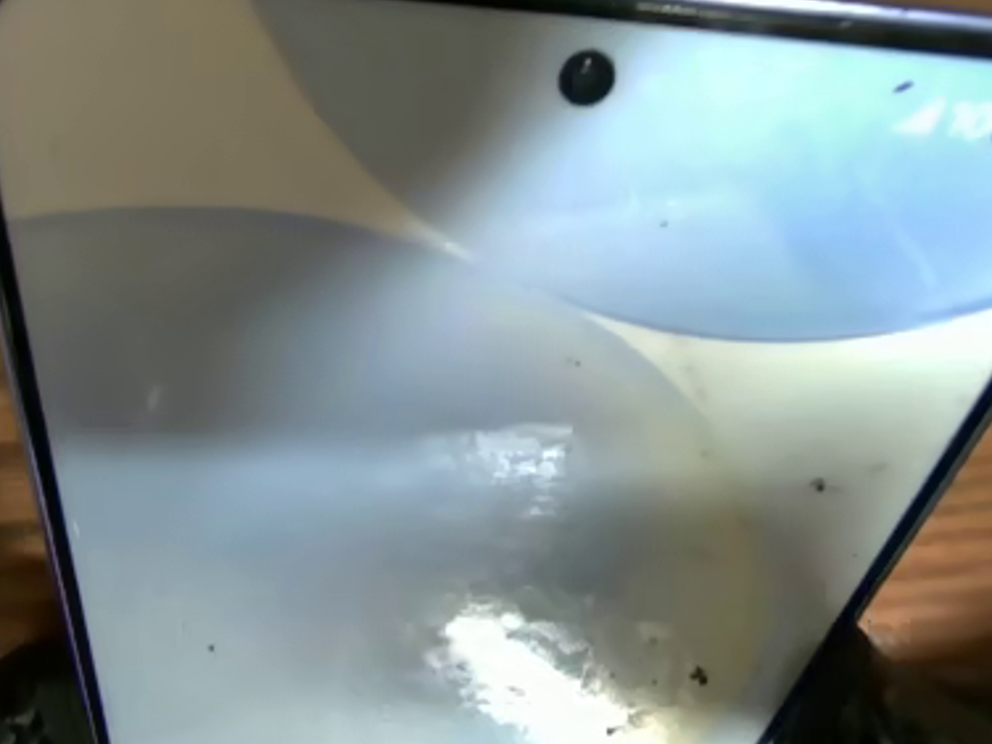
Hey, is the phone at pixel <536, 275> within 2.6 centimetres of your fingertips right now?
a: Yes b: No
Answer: b: No
